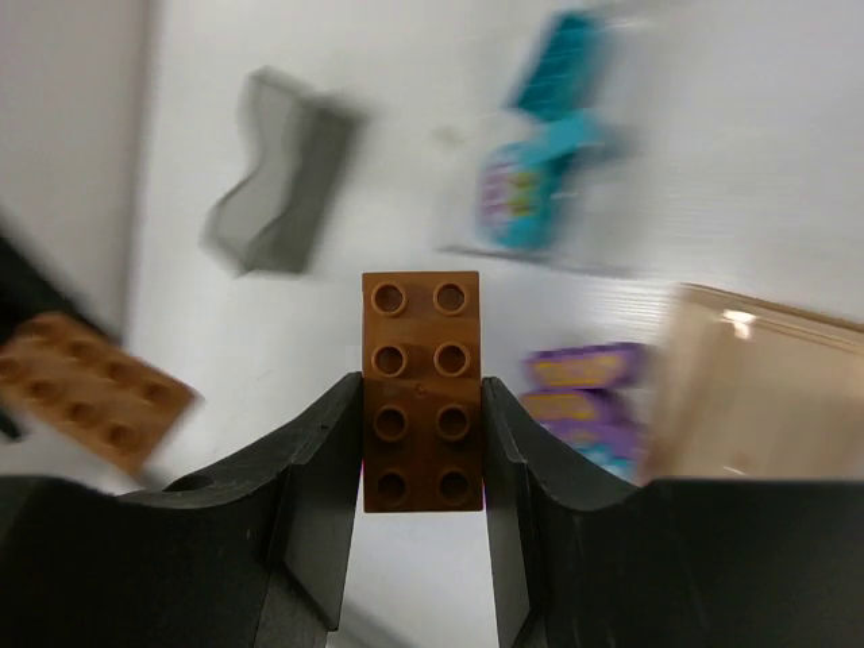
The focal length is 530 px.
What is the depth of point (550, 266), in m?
0.334
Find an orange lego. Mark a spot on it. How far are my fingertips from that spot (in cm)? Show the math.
Where the fingertips would meet: at (422, 388), depth ≈ 14.9 cm
Orange lego: at (421, 316), depth ≈ 14.1 cm
Forward = object depth - fingertip depth = 14.1 - 14.9 = -0.8 cm
Right of the fingertips ≈ 0.0 cm
Down from the fingertips ≈ -2.0 cm
Distance = sqrt(forward^2 + right^2 + down^2) = sqrt((-0.8)^2 + 0.0^2 + (-2.0)^2) = 2.2 cm
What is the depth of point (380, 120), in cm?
43.1
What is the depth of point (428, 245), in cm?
39.6
